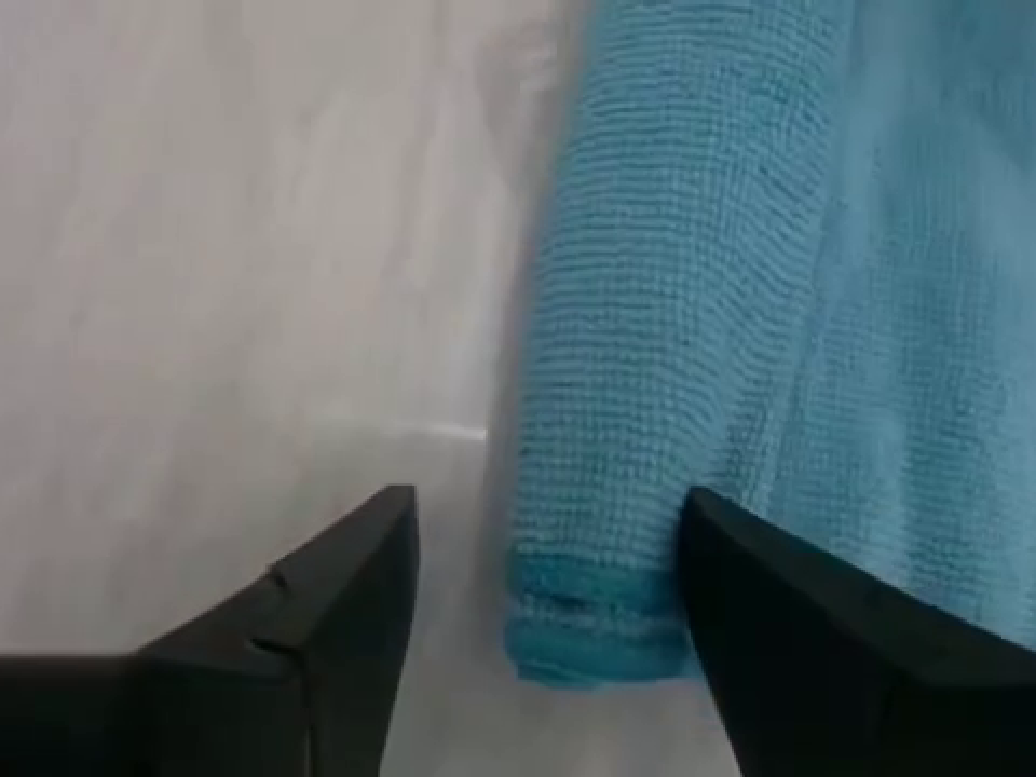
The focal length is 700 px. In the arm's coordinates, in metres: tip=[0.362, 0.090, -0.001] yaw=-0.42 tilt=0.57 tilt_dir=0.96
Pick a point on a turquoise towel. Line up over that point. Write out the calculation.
Turquoise towel: pixel (851, 337)
Where the gripper would land: (553, 511)
Gap right in the picture: about 0.057 m
Gap up in the picture: about 0.032 m
Picture right, in the arm's axes = (cos(yaw), sin(yaw)) = (cos(-0.42), sin(-0.42)) = (0.913, -0.408)
Picture up, in the arm's axes = (-sin(yaw), cos(yaw)) = (0.408, 0.913)
Move = gap right * picture right + gap up * picture up = 0.057 * (0.913, -0.408) + 0.032 * (0.408, 0.913) = (0.065, 0.006) m
New position = tip + move = (0.362, 0.090) + (0.065, 0.006) = (0.427, 0.096) m
Length of the move = sqrt(0.065^2 + 0.006^2) = 0.065 m
Lined up to begin with (within 0.02 m)? 0.065 >= 0.02, so no
